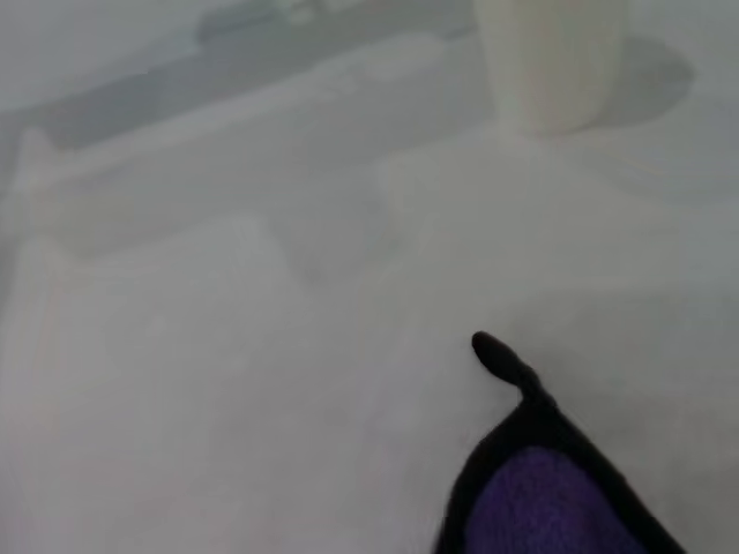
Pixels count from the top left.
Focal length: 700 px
depth reading for the surface at (77, 194) (mm): 368
depth of the surface at (659, 323) (mm): 244
the surface at (149, 169) farther than the surface at (364, 466) by (mm): 124
closest between the surface at (479, 324) and the surface at (224, 139): surface at (479, 324)
